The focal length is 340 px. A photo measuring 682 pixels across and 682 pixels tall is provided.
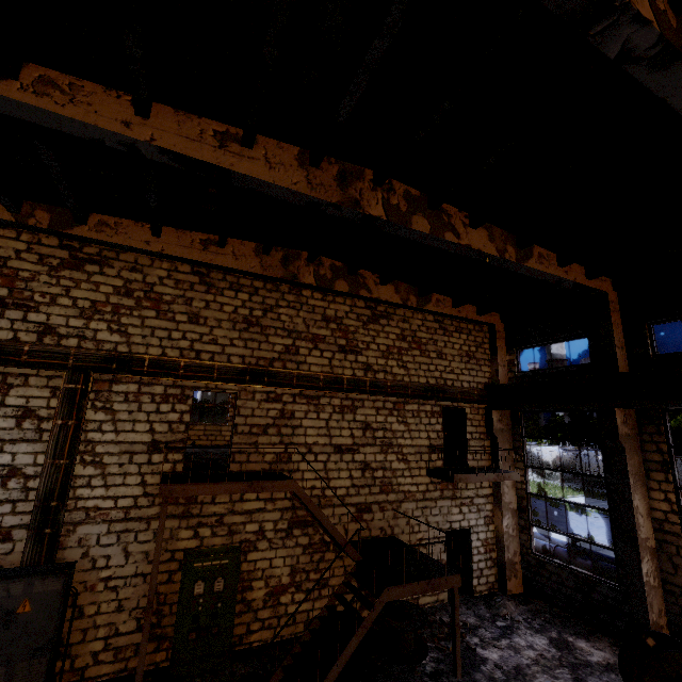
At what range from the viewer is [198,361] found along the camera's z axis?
31.6ft

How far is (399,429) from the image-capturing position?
1204 centimetres

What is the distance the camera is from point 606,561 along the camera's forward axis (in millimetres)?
13828

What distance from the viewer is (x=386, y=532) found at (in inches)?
437

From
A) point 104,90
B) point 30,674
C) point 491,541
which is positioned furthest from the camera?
point 491,541

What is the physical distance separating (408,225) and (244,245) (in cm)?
530

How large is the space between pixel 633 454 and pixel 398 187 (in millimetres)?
9932

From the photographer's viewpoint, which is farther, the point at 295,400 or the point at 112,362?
the point at 295,400

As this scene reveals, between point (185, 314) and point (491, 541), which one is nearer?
point (185, 314)

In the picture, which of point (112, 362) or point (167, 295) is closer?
point (112, 362)

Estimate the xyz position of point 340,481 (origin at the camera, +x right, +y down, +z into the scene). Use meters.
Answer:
(-0.02, 4.43, 10.77)

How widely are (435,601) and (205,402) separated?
32.7 m

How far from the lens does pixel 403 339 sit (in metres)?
12.9

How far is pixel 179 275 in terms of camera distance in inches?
390

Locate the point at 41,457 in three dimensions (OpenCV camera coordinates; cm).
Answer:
(-691, 269, 786)

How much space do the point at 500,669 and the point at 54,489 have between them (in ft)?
37.6

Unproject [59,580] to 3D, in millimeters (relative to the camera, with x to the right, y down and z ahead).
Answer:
(-5960, 5059, 7211)

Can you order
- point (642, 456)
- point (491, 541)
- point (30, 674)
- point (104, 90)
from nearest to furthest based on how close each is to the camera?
point (104, 90)
point (30, 674)
point (642, 456)
point (491, 541)

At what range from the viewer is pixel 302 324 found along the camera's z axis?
11242 millimetres

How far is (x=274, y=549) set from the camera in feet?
31.4

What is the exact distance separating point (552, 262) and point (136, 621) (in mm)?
14157

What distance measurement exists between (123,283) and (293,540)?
8.62 m

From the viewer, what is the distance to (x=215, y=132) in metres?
6.16
